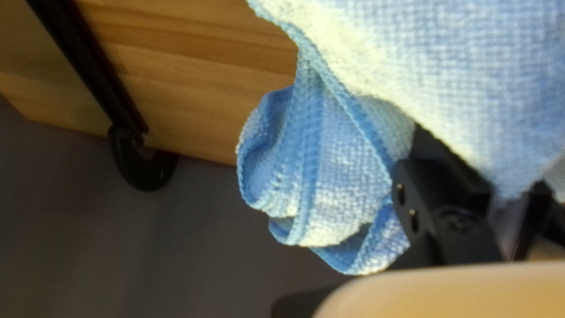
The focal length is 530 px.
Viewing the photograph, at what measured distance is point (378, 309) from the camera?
0.238ft

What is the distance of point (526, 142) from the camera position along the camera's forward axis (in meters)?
0.12

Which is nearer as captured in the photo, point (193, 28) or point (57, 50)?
point (193, 28)

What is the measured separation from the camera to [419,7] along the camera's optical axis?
0.11m

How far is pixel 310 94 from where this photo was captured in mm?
159

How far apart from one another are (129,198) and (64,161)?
92 mm

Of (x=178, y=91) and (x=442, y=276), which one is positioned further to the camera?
(x=178, y=91)

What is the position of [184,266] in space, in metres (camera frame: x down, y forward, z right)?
(0.114, 0.548, -0.105)

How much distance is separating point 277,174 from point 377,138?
3.9 centimetres

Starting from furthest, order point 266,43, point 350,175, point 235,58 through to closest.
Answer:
1. point 235,58
2. point 266,43
3. point 350,175

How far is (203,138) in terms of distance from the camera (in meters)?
0.52

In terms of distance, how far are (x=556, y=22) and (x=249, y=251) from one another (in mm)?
473

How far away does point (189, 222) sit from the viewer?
0.57 m

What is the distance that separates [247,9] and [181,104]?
16.2cm

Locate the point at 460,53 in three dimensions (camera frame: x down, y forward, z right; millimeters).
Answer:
(-22, 114, 37)

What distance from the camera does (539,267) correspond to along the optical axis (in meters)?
0.08

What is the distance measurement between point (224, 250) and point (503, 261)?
0.47 metres

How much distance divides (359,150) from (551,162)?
0.05m

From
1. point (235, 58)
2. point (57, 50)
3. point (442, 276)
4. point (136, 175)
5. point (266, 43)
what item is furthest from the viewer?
point (136, 175)

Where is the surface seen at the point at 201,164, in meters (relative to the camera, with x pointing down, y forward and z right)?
(0.007, 0.592, -0.093)

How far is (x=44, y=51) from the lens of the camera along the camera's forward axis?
0.43 metres

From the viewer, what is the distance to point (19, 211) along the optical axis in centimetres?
56.6
